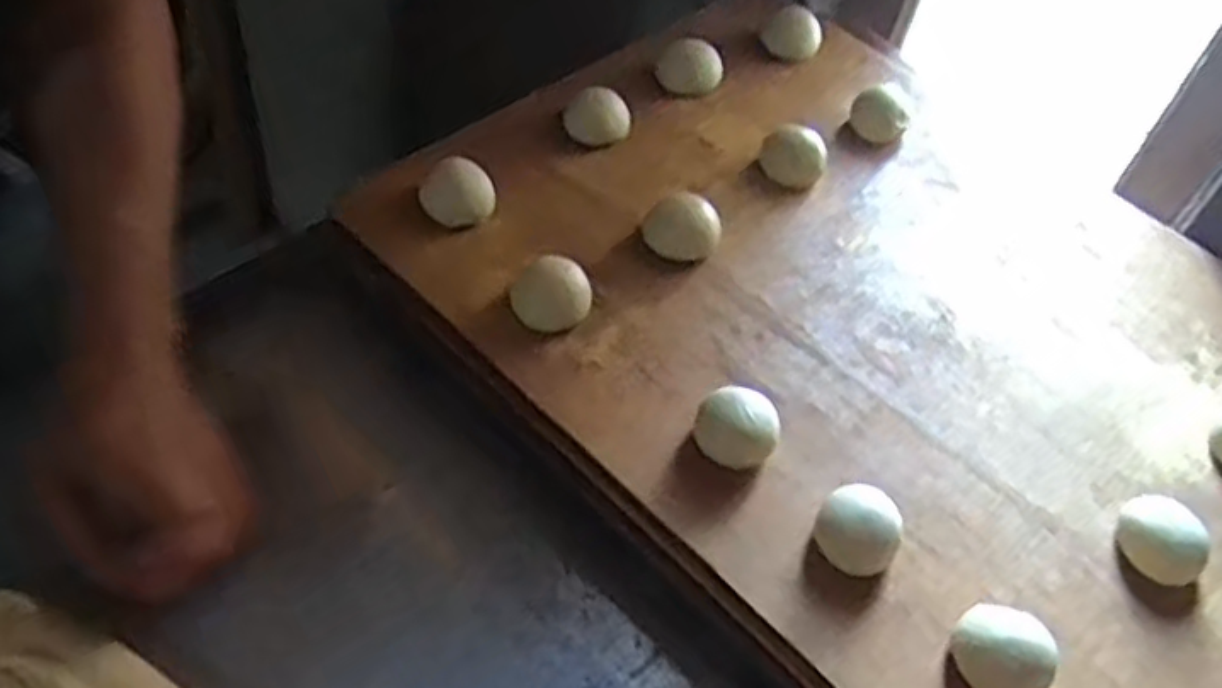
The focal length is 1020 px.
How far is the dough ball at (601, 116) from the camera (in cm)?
68.7
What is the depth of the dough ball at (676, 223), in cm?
62.2
